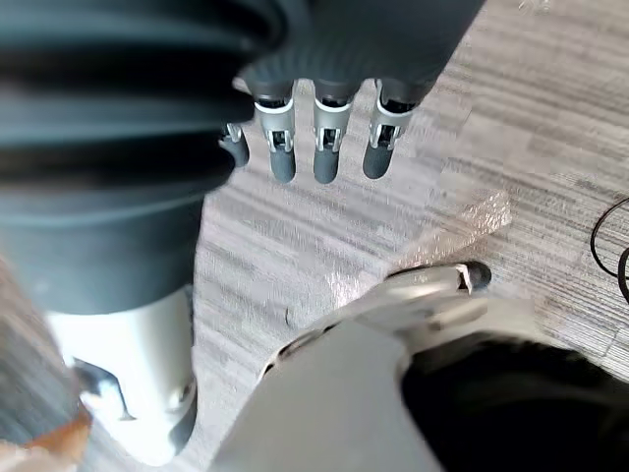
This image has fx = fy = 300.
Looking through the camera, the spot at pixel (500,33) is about 553 mm away.
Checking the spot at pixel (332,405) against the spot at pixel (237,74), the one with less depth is the spot at pixel (237,74).
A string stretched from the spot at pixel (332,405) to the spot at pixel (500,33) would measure 722 mm.
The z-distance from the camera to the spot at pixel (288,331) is 724 mm.
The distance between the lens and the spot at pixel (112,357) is 73 mm.
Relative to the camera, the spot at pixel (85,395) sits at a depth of 80 mm.
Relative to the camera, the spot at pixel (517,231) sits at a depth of 556 mm.
